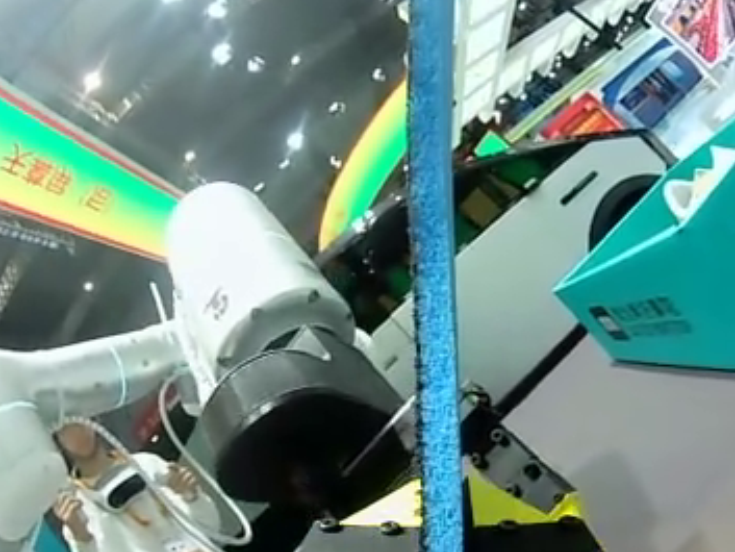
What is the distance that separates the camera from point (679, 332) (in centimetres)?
31.9

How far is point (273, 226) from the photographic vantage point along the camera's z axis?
31.3 centimetres

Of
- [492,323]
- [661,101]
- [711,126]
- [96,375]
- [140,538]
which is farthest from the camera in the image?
[661,101]

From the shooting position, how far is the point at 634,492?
10.54 inches

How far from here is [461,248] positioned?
8.347 ft

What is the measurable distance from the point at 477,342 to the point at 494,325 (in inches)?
5.43

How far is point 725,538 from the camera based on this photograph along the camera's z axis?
0.489ft

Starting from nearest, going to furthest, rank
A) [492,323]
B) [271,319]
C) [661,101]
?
[271,319]
[492,323]
[661,101]

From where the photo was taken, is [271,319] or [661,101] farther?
[661,101]

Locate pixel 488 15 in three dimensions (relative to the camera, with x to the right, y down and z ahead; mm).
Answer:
(1934, -4786, 6810)

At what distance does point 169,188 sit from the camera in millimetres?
5963

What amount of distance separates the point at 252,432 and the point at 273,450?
0.62 inches

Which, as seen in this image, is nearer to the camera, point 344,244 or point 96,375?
point 96,375

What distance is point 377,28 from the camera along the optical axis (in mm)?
6378

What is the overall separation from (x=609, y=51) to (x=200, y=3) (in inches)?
277.69

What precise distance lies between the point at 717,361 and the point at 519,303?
2.262m

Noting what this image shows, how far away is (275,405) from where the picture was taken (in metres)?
0.152

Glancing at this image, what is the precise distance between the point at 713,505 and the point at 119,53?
21.272 feet

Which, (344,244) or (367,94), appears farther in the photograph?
(367,94)

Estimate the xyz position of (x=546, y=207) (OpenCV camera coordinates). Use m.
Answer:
(1.067, -0.436, 2.502)

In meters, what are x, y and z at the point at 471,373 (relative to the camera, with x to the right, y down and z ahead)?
(0.595, 0.564, 2.457)

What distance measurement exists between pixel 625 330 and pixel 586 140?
100.61 inches

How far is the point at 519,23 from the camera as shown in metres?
6.991
